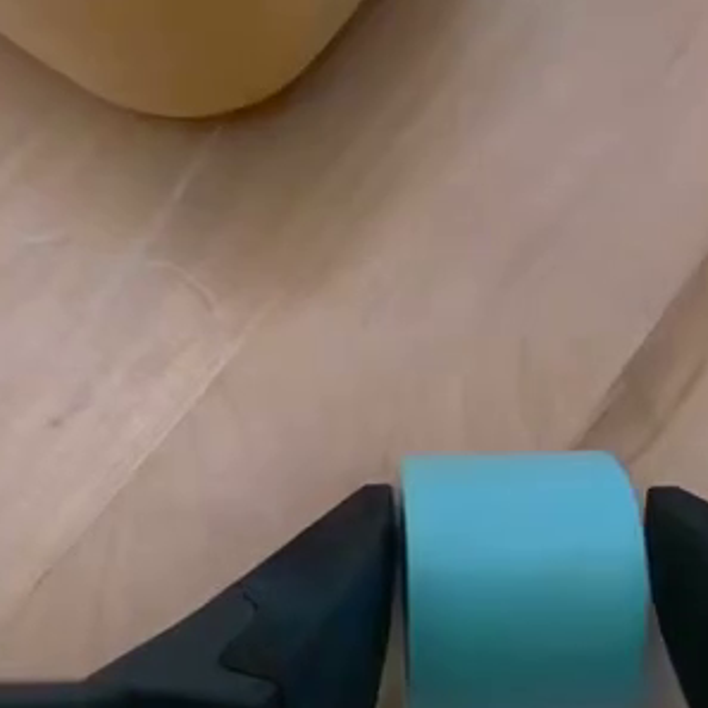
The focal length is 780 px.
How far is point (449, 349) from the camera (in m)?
0.104
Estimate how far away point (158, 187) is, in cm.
10.5
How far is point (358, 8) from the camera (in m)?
0.112
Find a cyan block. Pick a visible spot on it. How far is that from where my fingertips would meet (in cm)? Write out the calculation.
Where the fingertips would meet: at (511, 526), depth: about 11.0 cm
Cyan block: at (523, 580), depth: about 8.7 cm
Forward = object depth - fingertip depth = 8.7 - 11.0 = -2.3 cm
Right of the fingertips: about -0.1 cm
Down from the fingertips: about 0.2 cm
Straight-line distance = sqrt(forward^2 + right^2 + down^2) = sqrt((-2.3)^2 + (-0.1)^2 + 0.2^2) = 2.3 cm
